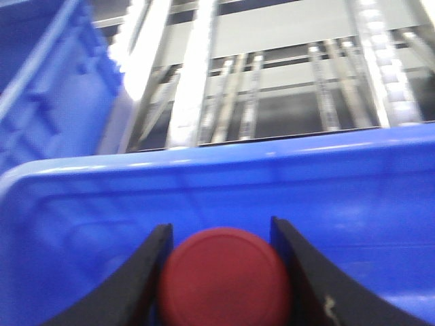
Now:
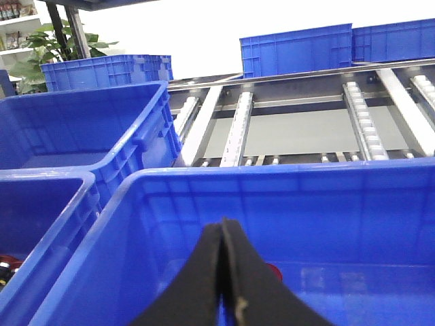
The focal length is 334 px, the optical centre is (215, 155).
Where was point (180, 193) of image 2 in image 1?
[91, 193]
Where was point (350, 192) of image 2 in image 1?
[360, 179]
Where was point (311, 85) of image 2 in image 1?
out of view
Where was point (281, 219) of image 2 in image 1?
[252, 214]
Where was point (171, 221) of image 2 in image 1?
[96, 222]
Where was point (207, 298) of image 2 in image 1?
on the gripper
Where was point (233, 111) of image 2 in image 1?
[194, 12]
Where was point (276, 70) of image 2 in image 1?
out of view
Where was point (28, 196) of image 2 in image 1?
out of view
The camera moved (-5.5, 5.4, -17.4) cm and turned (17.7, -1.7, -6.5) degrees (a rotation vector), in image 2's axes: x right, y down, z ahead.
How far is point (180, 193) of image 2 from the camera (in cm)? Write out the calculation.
Same point in image 1: (91, 193)
Lens distortion: small
Corrected for the turn = (91, 193) rotated by (-17.7, 1.7, 6.5) degrees = (83, 288)
Disparity in x = 83 - 180 = -97 px
Pixels from centre = 83 - 215 = -132 px
Depth = (focal length * move right - pixels from centre * move ahead) / disparity = (334 * (-5.5) - (-132) * (-17.4)) / (-97) = (-1837 - 2296.8) / (-97) = -4133.8 / (-97) = 42.6 cm
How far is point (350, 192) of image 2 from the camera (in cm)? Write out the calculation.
Same point in image 1: (360, 179)
Lens distortion: small
Corrected for the turn = (360, 179) rotated by (-17.7, 1.7, 6.5) degrees = (374, 309)
Disparity in y = 309 - 192 = 117 px
Pixels from centre = 309 - 155 = 154 px
Depth = (focal length * move down - pixels from centre * move ahead) / disparity = (334 * 5.4 - 154 * (-17.4)) / 117 = (1803.6 - (-2679.6)) / 117 = 4483.2 / 117 = 38.3 cm
